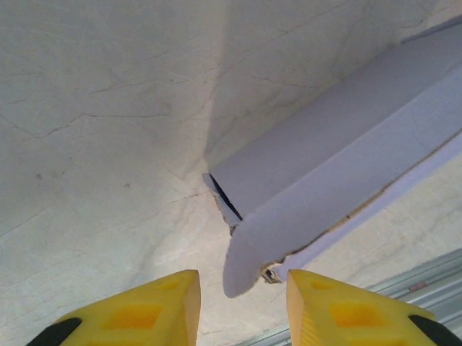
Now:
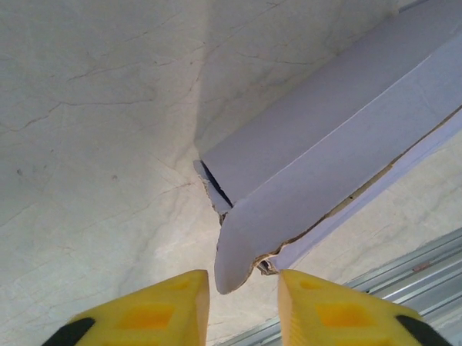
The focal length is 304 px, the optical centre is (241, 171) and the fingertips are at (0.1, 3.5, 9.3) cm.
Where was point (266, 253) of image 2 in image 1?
[272, 261]
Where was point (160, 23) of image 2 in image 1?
[179, 45]
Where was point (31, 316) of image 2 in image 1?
[39, 314]
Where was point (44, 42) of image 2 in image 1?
[71, 58]
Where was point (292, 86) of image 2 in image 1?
[298, 107]
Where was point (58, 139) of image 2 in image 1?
[78, 147]
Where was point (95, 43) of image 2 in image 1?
[118, 61]
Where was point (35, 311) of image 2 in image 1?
[43, 309]
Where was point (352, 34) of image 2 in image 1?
[356, 62]
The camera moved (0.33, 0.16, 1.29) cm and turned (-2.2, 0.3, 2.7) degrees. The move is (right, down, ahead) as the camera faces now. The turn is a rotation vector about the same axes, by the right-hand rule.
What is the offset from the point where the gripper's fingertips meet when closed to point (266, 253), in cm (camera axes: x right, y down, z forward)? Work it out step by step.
Same point in image 1: (272, 261)
Lens distortion: small
Without the rotation = (272, 261) rotated by (2.2, -0.3, -2.7) degrees = (274, 247)
Parallax in x = 274 - 266 = 8 px, too small to triangulate
Depth ≈ 9.9 cm
Right of the camera = (x - centre x) * depth / focal length = (266 - 241) * 9.9 / 304 = 0.8 cm
Down from the camera = (y - centre y) * depth / focal length = (253 - 171) * 9.9 / 304 = 2.7 cm
From the fingertips = (right, down, depth) - fingertips = (0.8, 2.7, 9.9) - (0.1, 3.5, 9.3) = (0.7, -0.8, 0.6) cm
Would closing now pinch that exact spot? maybe
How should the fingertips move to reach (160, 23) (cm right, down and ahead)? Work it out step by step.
Same point in image 1: (179, 45)
Lens distortion: small
Without the rotation = (179, 45) rotated by (2.2, -0.3, -2.7) degrees = (170, 34)
Parallax in y = 34 - 23 = 11 px
Pixels from centre = 34 - 171 = -137 px
Depth = (focal length * move down - pixels from centre * move ahead) / parallax = (304 * 0.16 - (-137) * 1.29) / 11 = (48.64 - (-176.73)) / 11 = 225.37 / 11 = 20.5 cm
Right of the camera = (x - centre x) * depth / focal length = (160 - 241) * 20.5 / 304 = -5.5 cm
Down from the camera = (y - centre y) * depth / focal length = (23 - 171) * 20.5 / 304 = -10.0 cm
From the fingertips = (right, down, depth) - fingertips = (-5.5, -10.0, 20.5) - (0.1, 3.5, 9.3) = (-5.6, -13.5, 11.2) cm
Would closing now pinch that exact spot? no
